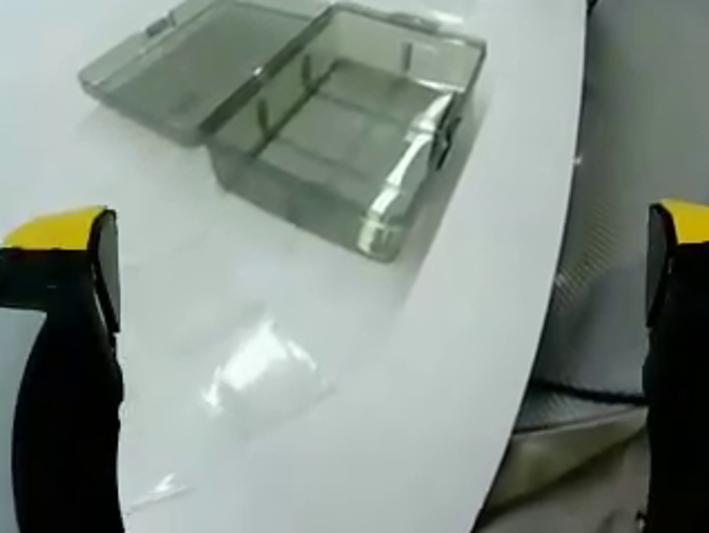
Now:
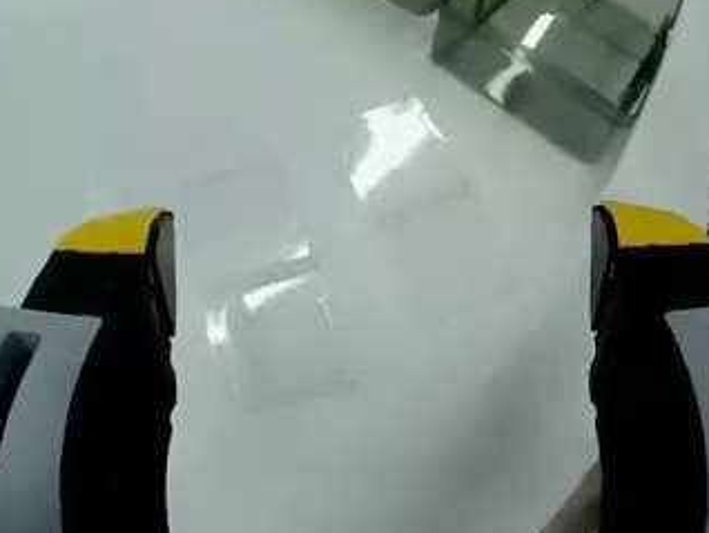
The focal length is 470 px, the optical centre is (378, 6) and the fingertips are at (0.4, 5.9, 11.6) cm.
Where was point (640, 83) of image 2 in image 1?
[436, 167]
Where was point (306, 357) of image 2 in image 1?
[136, 475]
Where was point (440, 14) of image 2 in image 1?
[208, 145]
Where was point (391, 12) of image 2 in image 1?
[175, 148]
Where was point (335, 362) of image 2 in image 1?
[161, 478]
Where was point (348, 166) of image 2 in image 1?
[147, 305]
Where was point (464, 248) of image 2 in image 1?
[262, 369]
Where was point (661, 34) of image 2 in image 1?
[452, 112]
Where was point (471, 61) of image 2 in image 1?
[259, 181]
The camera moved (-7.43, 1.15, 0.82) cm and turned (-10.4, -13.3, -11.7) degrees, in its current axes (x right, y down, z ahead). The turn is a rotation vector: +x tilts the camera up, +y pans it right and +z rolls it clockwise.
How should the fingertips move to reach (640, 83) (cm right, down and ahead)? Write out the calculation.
Same point in image 1: (436, 167)
Lens distortion: too large to triangulate
Depth by eye: about 21.8 cm
Right of the camera: about 13.9 cm
Down from the camera: about 4.1 cm
From the fingertips = (right, down, depth) - fingertips = (13.9, 4.1, 21.8) - (0.4, 5.9, 11.6) = (13.5, -1.8, 10.2) cm
Between the fingers? no
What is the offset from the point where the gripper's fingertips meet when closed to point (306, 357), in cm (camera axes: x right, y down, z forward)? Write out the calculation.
Same point in image 1: (136, 475)
Lens distortion: too large to triangulate
Depth by eye: about 13.8 cm
Right of the camera: about -2.7 cm
Down from the camera: about 13.1 cm
From the fingertips = (right, down, depth) - fingertips = (-2.7, 13.1, 13.8) - (0.4, 5.9, 11.6) = (-3.1, 7.2, 2.2) cm
Between the fingers? no
